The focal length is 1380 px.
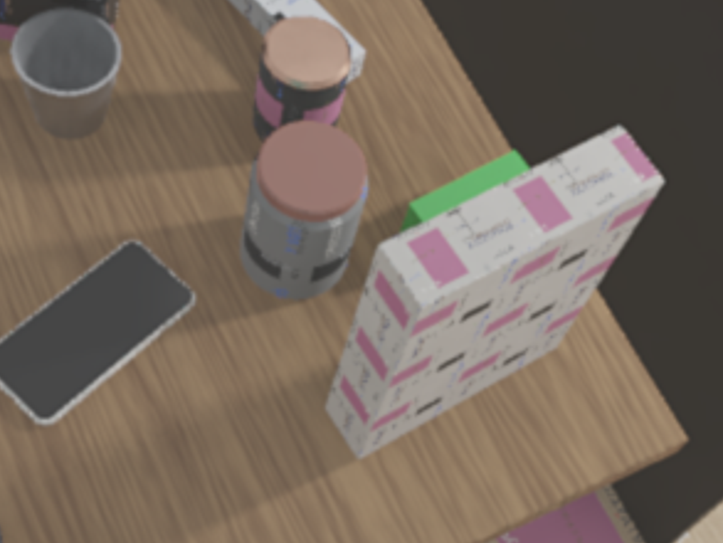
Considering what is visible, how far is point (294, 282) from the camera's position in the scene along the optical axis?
43.67 inches

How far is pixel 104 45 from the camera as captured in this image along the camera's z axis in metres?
1.154

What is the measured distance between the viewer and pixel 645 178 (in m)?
0.916

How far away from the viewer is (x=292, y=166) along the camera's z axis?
1.035m

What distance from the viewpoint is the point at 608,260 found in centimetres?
101.1

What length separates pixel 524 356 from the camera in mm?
1116

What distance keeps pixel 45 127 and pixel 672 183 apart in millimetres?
637

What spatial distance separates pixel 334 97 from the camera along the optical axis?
114.0 cm

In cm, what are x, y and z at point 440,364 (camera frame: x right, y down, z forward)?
(5.7, 6.6, 98.4)

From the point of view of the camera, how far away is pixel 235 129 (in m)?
1.211

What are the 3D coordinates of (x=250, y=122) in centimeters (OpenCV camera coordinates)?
(-9.7, -13.1, 121.6)
